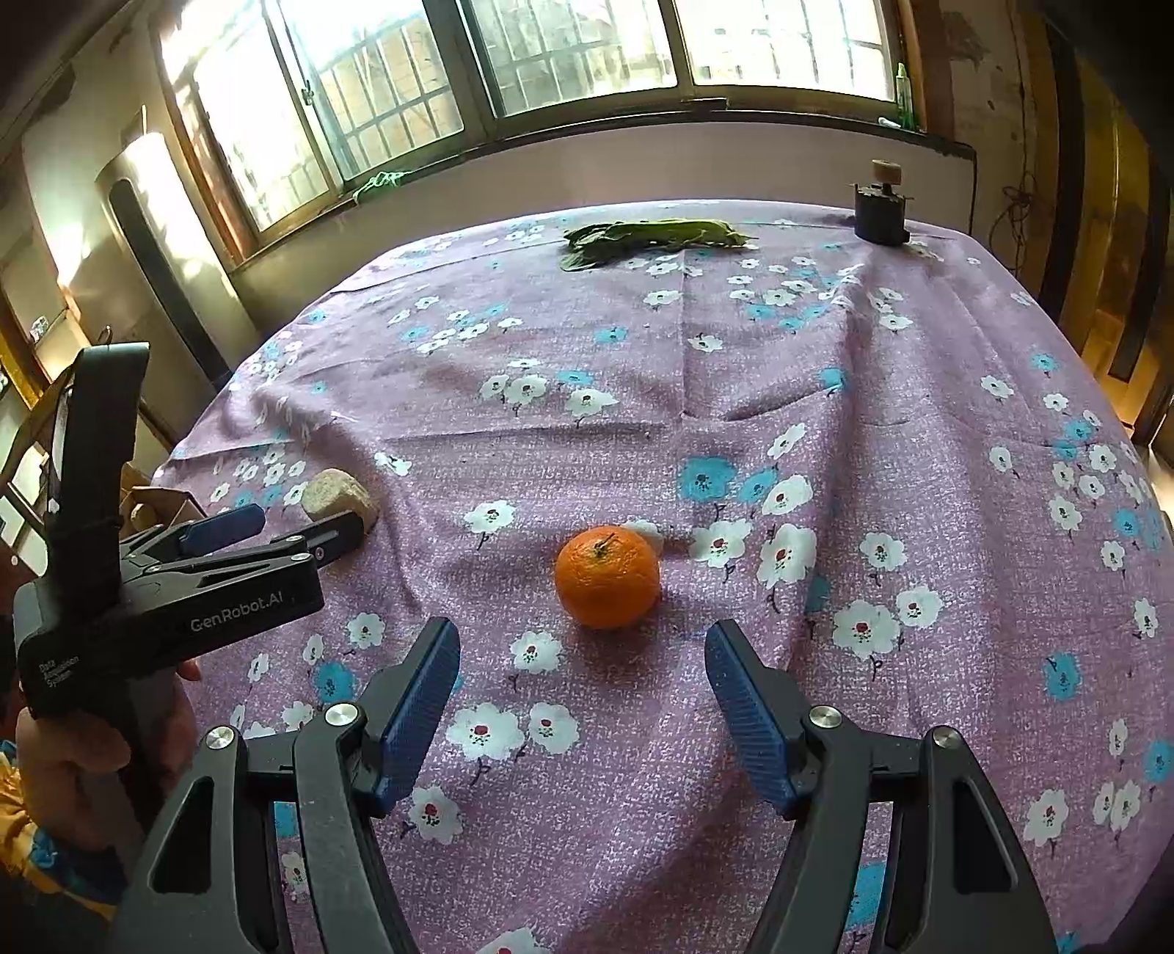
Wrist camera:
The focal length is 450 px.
How wide is the orange at (605, 574) from the gripper's point of view?
Answer: Around 0.036m, I'd say.
ok so the orange at (605, 574) and the flowered cloth at (870, 459), which one is further away from the camera in this shot
Answer: The farther one is the flowered cloth.
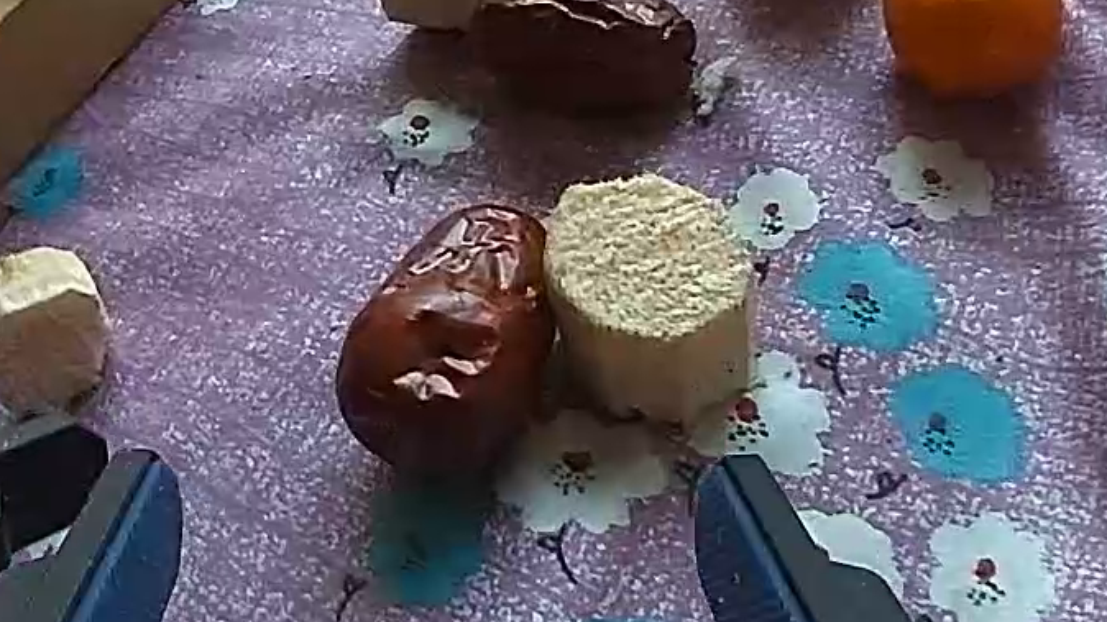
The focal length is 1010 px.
How wide is the dark date at (444, 358) from the gripper's point of view?
Answer: Around 0.029m, I'd say.
